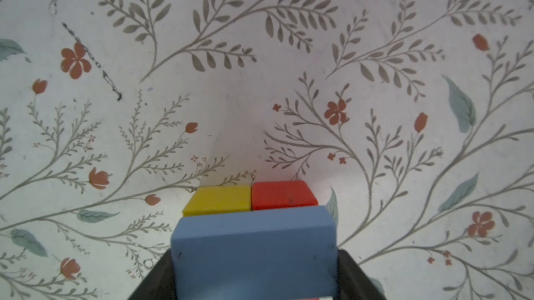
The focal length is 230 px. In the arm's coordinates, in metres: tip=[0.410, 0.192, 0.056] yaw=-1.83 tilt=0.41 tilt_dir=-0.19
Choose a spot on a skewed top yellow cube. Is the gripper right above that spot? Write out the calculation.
Skewed top yellow cube: pixel (217, 199)
Going straight down, the gripper lands at: (255, 263)
Error right in the picture: about -0.018 m
Error up in the picture: about 0.019 m
Picture right, in the arm's axes = (cos(yaw), sin(yaw)) = (cos(-1.83), sin(-1.83)) = (-0.256, -0.967)
Picture up, in the arm's axes = (-sin(yaw), cos(yaw)) = (0.967, -0.256)
Move = error right * picture right + error up * picture up = -0.018 * (-0.256, -0.967) + 0.019 * (0.967, -0.256) = (0.023, 0.013) m
Target = tip + move = (0.410, 0.192) + (0.023, 0.013) = (0.433, 0.205) m
Length of the move = sqrt(0.023^2 + 0.013^2) = 0.026 m
Lined up (within 0.02 m)? 0.026 >= 0.02, so no
